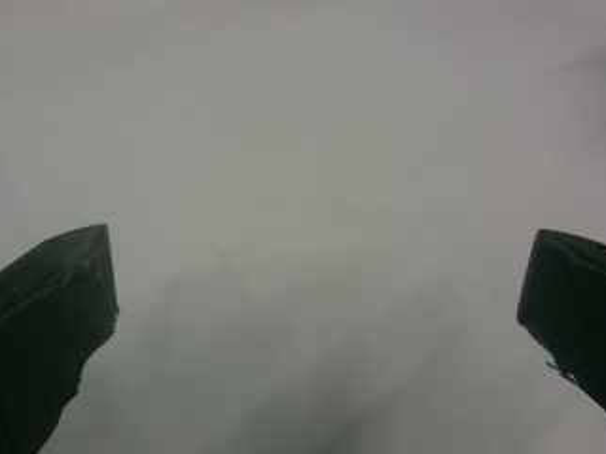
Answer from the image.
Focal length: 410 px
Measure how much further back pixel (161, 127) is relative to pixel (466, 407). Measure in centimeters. 7.4 centimetres.
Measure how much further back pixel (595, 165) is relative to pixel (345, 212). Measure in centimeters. 3.3 centimetres.
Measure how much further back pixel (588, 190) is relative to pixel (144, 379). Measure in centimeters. 7.3 centimetres.
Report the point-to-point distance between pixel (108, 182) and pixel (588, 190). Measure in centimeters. 23.4 centimetres.
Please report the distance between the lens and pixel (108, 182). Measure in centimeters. 19.0 centimetres.
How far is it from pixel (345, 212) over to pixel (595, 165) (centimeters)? 13.9 centimetres.
